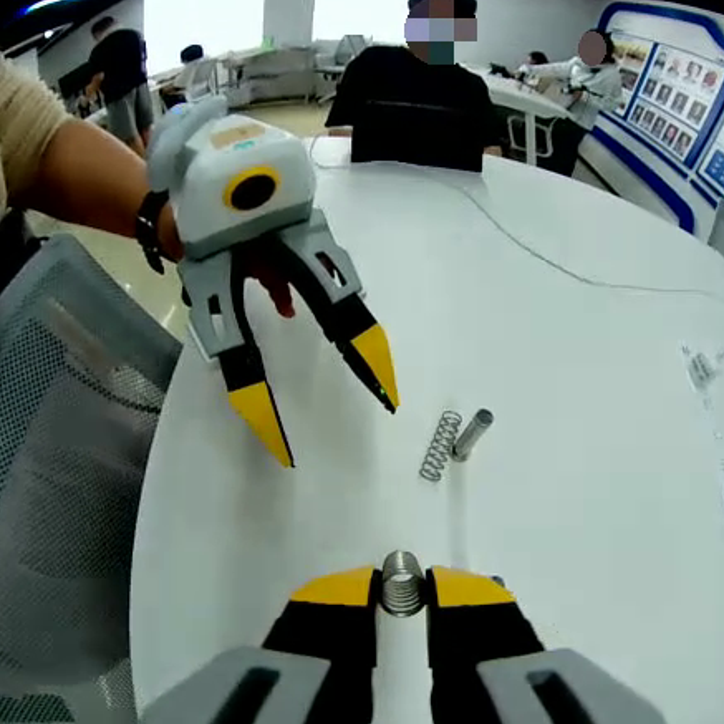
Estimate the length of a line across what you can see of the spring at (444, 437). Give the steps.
True size ≈ 5.5 cm
Edge pixels: (427, 480), (455, 412)
Size in the image = √((455 − 427)² + (480 − 412)²) = 74 px
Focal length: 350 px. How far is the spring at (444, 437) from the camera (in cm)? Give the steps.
Distance from the camera = focal length × true size ÷ size in the image = 350 × 5.5 ÷ 74 = 26.0 cm
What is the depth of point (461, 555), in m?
0.218
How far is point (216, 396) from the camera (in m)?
0.248
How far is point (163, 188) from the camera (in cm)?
11.5
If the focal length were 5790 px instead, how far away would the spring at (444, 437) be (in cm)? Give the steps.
Distance from the camera = focal length × true size ÷ size in the image = 5790 × 5.5 ÷ 74 = 430.3 cm
